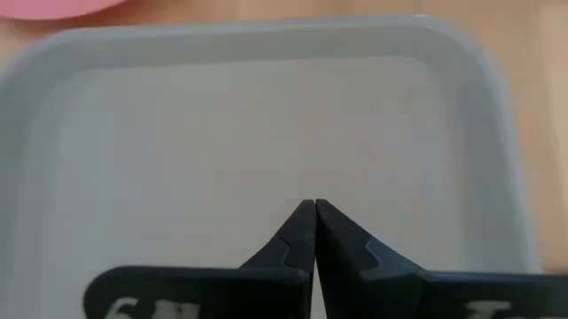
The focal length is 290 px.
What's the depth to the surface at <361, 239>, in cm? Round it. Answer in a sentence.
In this image, the depth of the surface at <361, 239> is roughly 7 centimetres.

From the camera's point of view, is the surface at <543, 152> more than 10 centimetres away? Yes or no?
Yes.

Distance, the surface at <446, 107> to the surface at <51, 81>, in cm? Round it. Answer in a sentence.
distance from the surface at <446, 107> to the surface at <51, 81> is roughly 30 centimetres

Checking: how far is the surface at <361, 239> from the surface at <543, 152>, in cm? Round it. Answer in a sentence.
Measured in 3D, the distance from the surface at <361, 239> to the surface at <543, 152> is 20 centimetres.

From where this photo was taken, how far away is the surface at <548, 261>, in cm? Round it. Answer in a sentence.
The estimated depth of the surface at <548, 261> from the camera is 18 centimetres.

